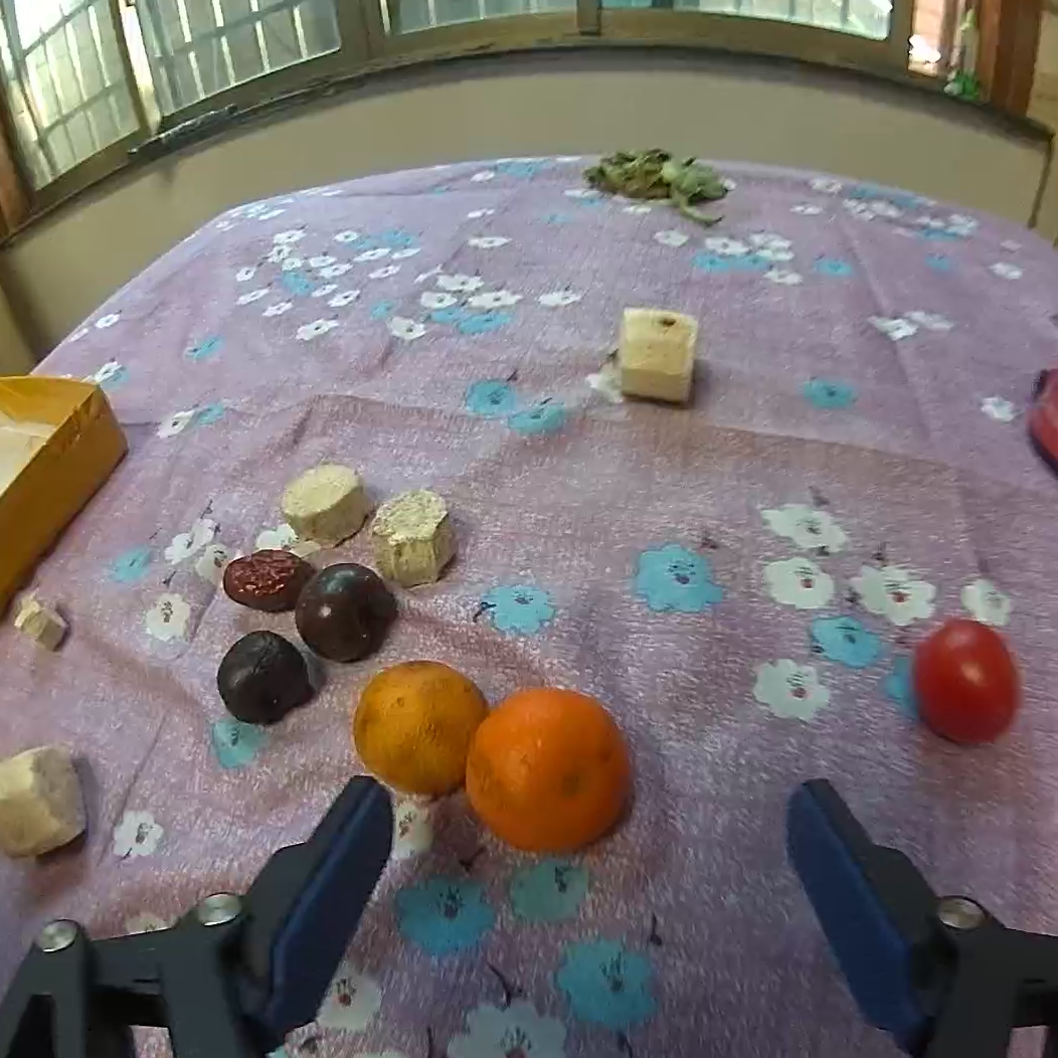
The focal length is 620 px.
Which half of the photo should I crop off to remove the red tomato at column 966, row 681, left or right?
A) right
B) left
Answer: A)
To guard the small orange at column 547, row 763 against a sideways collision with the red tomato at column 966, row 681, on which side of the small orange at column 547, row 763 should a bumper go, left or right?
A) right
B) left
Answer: A)
